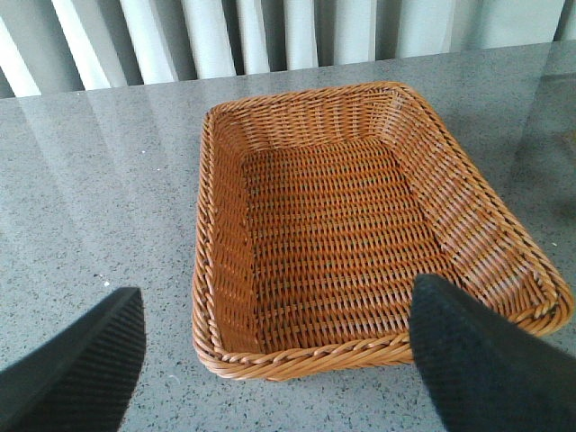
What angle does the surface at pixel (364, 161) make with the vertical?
Around 89°

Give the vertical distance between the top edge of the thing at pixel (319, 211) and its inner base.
Around 0.057 metres

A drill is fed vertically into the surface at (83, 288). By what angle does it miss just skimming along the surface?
Around 90°

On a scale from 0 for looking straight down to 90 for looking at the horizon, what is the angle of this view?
Around 47°

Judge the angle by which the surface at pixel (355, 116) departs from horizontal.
Around 72°

